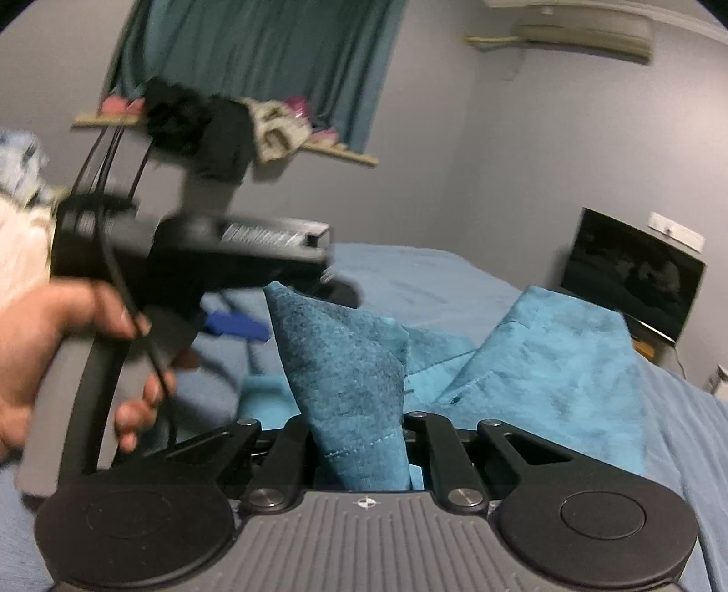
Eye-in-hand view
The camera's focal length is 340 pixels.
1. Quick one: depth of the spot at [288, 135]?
1.64 m
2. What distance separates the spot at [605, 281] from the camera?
1.57 m
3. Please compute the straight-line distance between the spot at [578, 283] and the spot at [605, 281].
0.17 m
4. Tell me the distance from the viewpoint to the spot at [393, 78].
1.97 m
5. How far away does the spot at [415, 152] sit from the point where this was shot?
2.36 m
